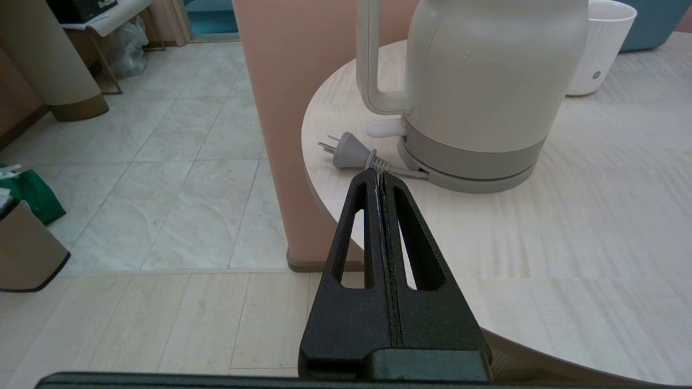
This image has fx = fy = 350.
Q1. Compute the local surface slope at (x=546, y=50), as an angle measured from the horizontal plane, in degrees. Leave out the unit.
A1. 80

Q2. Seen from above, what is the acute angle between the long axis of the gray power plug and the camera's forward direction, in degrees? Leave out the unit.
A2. 81

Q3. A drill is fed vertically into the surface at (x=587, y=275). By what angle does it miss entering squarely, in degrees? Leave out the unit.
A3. 0

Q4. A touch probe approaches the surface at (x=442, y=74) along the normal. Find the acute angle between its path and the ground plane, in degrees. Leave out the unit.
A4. 4

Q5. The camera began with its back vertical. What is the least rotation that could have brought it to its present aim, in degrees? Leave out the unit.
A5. 44

